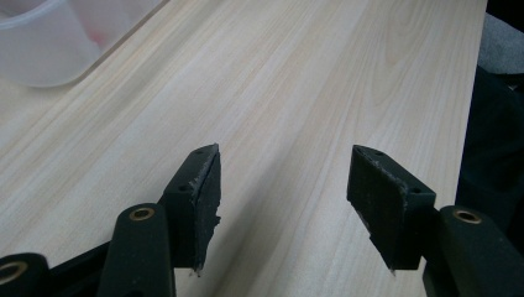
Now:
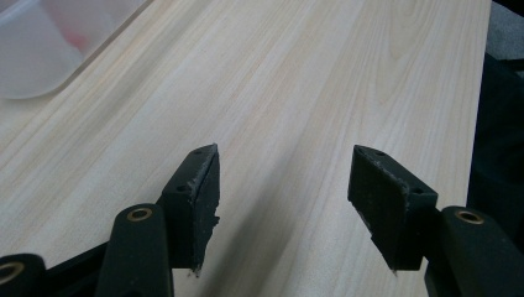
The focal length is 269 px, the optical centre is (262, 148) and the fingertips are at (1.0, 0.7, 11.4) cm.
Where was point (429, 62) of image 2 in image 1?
[423, 68]
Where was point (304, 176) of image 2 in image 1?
[301, 169]
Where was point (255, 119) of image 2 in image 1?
[257, 114]
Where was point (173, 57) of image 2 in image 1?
[183, 55]
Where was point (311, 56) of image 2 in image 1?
[312, 59]
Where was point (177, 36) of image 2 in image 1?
[187, 36]
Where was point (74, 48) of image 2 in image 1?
[94, 44]
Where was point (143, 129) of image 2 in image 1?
[153, 119]
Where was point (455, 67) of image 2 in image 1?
[448, 74]
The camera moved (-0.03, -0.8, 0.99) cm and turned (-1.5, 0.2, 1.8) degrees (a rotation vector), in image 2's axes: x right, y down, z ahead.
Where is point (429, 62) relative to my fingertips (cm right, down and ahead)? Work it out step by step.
In image 1: (423, 68)
Lens distortion: small
Corrected for the turn = (423, 68) rotated by (1.5, -0.2, -1.8) degrees = (420, 55)
Parallax in x = 420 - 429 = -9 px, too small to triangulate
Depth by eye ≈ 19.8 cm
Right of the camera = (x - centre x) * depth / focal length = (429 - 262) * 19.8 / 269 = 12.3 cm
Down from the camera = (y - centre y) * depth / focal length = (62 - 148) * 19.8 / 269 = -6.3 cm
From the fingertips = (right, down, depth) - fingertips = (12.3, -6.3, 19.8) - (1.0, 0.7, 11.4) = (11.3, -7.0, 8.4) cm
Between the fingers? no
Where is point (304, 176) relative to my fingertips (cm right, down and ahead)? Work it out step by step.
In image 1: (301, 169)
Lens distortion: small
Corrected for the turn = (301, 169) rotated by (1.5, -0.2, -1.8) degrees = (301, 161)
Parallax in y = 161 - 176 = -15 px
Pixels from centre = 161 - 148 = 13 px
Depth = (focal length * move down - pixels from centre * move ahead) / parallax = (269 * (-0.8) - 13 * 0.99) / (-15) = (-215.2 - 12.87) / (-15) = -228.07 / (-15) = 15.2 cm
Right of the camera = (x - centre x) * depth / focal length = (304 - 262) * 15.2 / 269 = 2.4 cm
Down from the camera = (y - centre y) * depth / focal length = (176 - 148) * 15.2 / 269 = 1.6 cm
From the fingertips = (right, down, depth) - fingertips = (2.4, 1.6, 15.2) - (1.0, 0.7, 11.4) = (1.4, 0.9, 3.8) cm
Between the fingers? no
